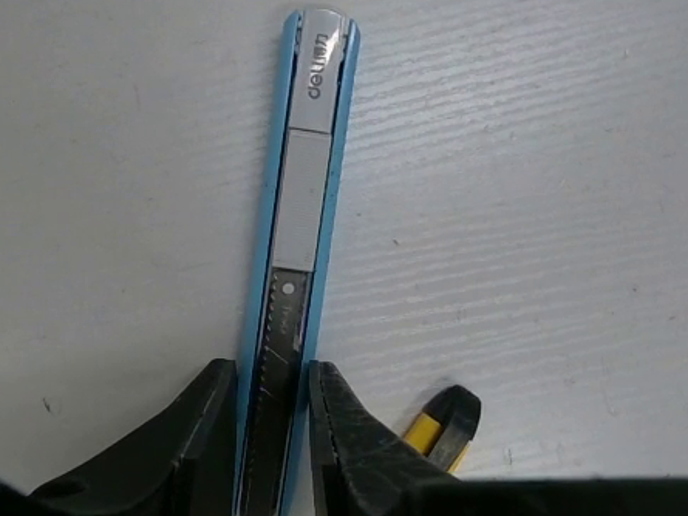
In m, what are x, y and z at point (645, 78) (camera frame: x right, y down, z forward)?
(0.076, -0.045, 0.163)

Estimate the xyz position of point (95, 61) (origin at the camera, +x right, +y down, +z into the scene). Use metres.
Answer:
(-0.060, -0.047, 0.145)

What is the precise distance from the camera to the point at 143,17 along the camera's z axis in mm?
147

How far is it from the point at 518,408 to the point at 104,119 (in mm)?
127

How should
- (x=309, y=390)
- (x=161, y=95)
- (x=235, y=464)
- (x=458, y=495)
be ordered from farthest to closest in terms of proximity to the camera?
1. (x=161, y=95)
2. (x=309, y=390)
3. (x=235, y=464)
4. (x=458, y=495)

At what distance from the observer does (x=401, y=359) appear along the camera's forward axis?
0.507ft

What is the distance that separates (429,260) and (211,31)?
0.077 metres

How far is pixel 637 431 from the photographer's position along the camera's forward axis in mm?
163

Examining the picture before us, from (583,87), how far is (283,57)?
7.6 centimetres

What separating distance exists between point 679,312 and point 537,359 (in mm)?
40

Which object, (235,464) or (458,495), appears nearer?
(458,495)

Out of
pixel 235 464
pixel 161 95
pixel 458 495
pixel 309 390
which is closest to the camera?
pixel 458 495

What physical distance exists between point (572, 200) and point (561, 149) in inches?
0.52

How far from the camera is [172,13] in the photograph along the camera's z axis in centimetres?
14.7

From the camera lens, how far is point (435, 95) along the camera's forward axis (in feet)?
0.512

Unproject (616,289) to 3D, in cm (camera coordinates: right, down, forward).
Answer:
(7.0, 0.9, 16.2)

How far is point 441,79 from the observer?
0.513 feet

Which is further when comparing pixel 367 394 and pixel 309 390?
pixel 367 394

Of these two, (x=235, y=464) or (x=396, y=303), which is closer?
(x=235, y=464)

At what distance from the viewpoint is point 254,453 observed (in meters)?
0.145

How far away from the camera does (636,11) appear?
0.535ft

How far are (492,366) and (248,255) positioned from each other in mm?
69

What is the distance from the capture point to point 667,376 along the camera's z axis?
164 millimetres
